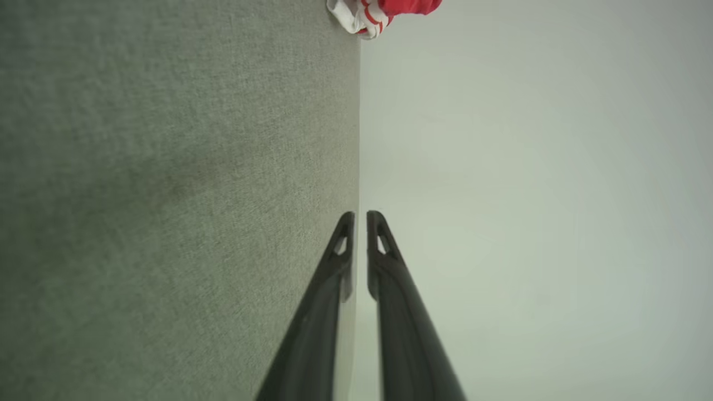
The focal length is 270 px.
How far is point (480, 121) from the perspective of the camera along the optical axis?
479 mm
